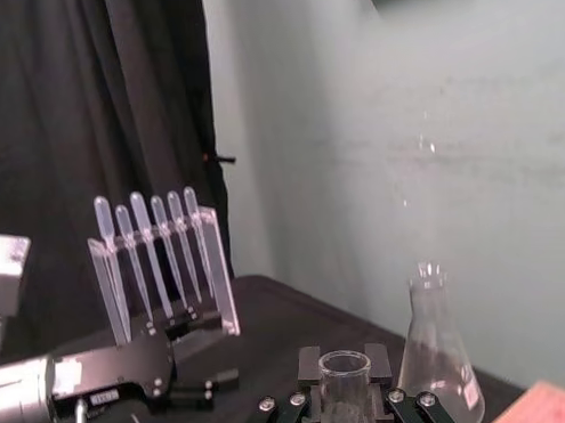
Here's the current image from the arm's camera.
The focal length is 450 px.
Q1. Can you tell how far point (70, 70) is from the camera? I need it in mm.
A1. 1084 millimetres

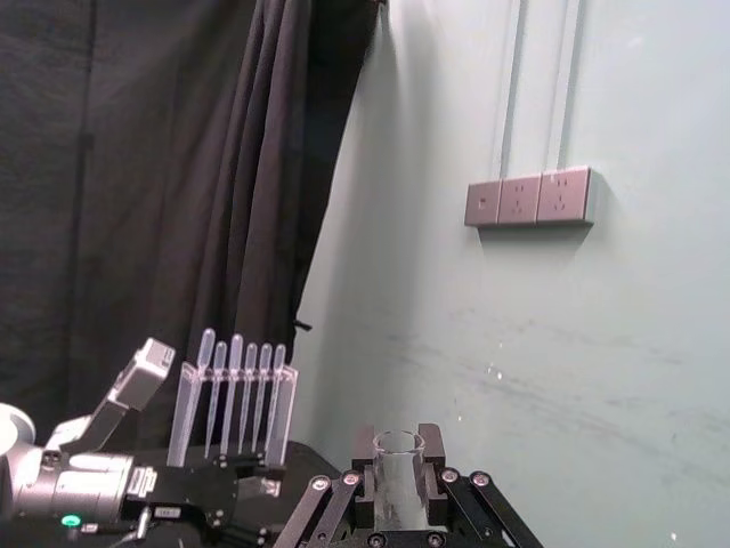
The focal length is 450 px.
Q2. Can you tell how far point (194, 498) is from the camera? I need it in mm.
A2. 409 millimetres

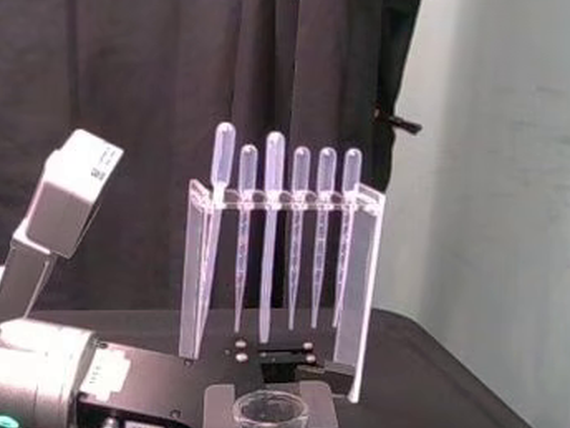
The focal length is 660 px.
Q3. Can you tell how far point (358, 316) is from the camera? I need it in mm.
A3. 583 millimetres

